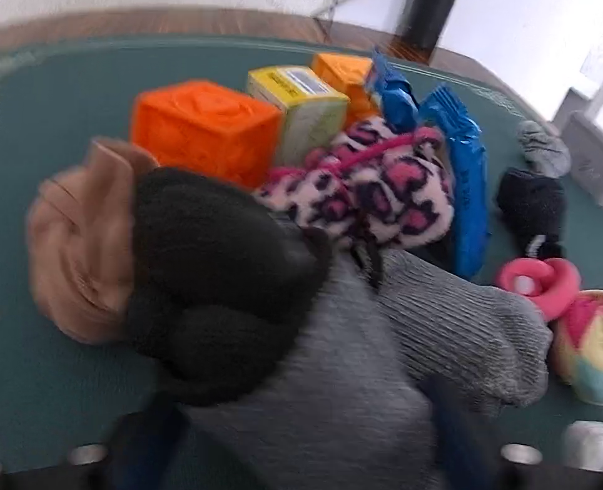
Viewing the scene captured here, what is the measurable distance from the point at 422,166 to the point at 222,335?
0.352 ft

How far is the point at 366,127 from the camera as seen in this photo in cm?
18.3

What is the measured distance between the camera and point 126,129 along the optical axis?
23.8 cm

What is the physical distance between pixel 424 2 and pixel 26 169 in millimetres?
640

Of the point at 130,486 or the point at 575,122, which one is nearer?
the point at 130,486

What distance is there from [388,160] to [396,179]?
1.7 cm

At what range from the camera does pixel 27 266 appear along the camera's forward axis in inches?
5.91

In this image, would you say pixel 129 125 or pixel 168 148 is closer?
pixel 168 148

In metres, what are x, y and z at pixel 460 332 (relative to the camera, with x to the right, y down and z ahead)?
(0.054, 0.029, 0.120)

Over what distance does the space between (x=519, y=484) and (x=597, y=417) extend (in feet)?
0.546

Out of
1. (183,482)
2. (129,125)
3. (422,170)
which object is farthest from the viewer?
(129,125)

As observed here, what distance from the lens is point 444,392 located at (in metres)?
0.089

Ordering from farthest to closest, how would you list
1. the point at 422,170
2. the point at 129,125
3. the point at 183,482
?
1. the point at 129,125
2. the point at 422,170
3. the point at 183,482

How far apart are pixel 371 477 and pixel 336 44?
520mm

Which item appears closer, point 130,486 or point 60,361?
point 130,486

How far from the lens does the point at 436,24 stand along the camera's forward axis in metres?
0.569

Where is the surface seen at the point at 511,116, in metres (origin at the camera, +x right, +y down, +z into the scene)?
(0.290, -0.184, 0.456)

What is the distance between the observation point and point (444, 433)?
8.0cm

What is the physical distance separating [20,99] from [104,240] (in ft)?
0.886

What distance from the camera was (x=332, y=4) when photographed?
0.569 meters

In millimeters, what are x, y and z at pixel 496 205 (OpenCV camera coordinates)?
(151, -33, 270)

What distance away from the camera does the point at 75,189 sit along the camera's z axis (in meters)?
0.121

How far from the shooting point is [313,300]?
0.229 ft
